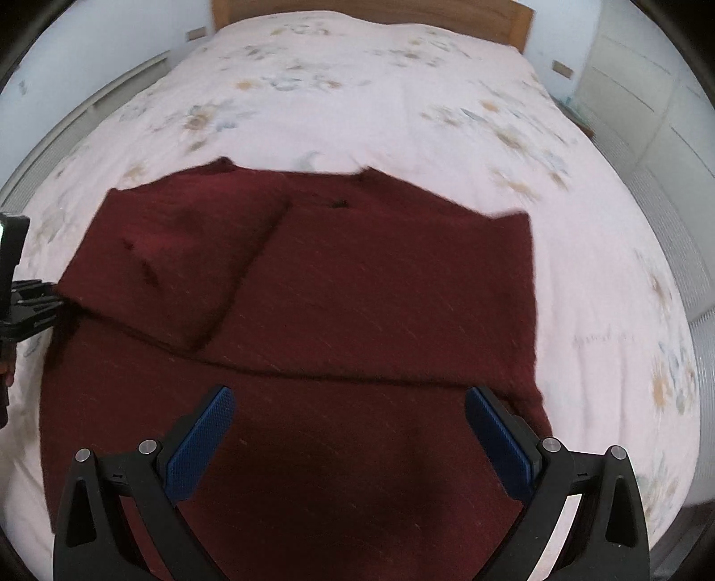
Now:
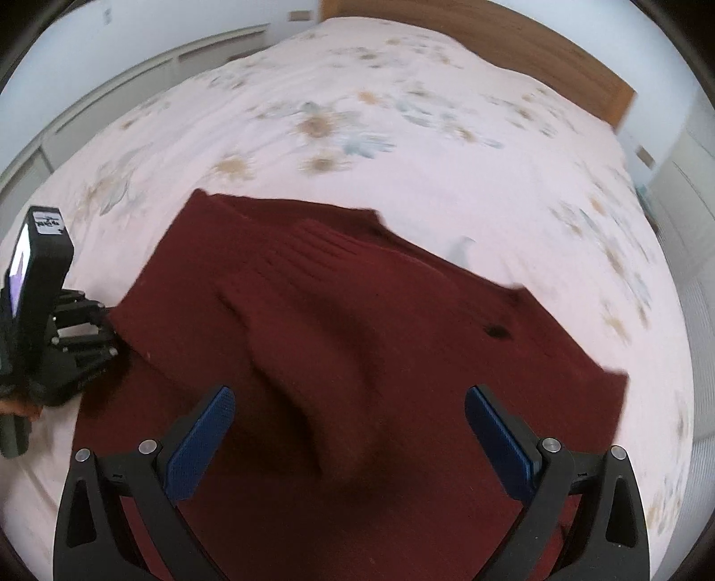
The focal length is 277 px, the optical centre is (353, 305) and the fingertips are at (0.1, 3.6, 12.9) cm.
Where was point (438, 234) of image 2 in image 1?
[286, 157]
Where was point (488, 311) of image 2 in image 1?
[330, 194]
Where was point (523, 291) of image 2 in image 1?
[370, 171]
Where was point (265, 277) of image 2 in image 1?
[148, 221]
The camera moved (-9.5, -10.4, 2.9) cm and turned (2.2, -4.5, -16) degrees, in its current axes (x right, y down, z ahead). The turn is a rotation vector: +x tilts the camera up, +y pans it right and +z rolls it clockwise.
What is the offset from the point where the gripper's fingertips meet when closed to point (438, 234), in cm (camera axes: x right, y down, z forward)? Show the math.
Match in image 1: (286, 157)
Lens distortion: too large to triangulate
Depth by eye ≈ 27.2 cm
Right of the camera ≈ 8.9 cm
Down from the camera ≈ -7.4 cm
From the fingertips = (right, down, depth) - fingertips = (8.9, -7.4, 27.2) - (0.1, 3.6, 12.9) = (8.8, -11.0, 14.3) cm
Is that point where the fingertips would close? no
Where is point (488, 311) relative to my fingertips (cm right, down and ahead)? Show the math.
Match in image 1: (330, 194)
Lens distortion: too large to triangulate
Depth by eye ≈ 22.7 cm
Right of the camera ≈ 12.1 cm
Down from the camera ≈ 0.5 cm
From the fingertips = (right, down, depth) - fingertips = (12.1, 0.5, 22.7) - (0.1, 3.6, 12.9) = (12.0, -3.1, 9.8) cm
Is that point where the fingertips would close? no
